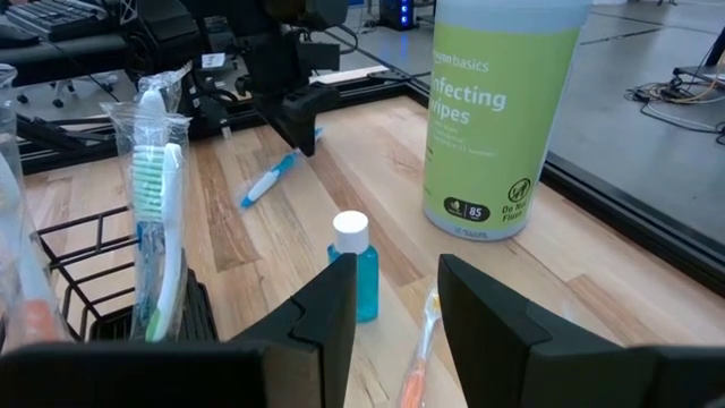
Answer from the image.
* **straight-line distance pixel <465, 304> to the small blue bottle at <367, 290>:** 187mm
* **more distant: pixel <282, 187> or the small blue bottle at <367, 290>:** pixel <282, 187>
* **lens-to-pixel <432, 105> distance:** 312mm
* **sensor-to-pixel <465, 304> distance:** 81mm
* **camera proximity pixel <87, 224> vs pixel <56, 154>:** pixel <87, 224>
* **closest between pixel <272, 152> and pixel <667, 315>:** pixel <667, 315>
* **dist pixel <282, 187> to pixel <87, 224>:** 207mm
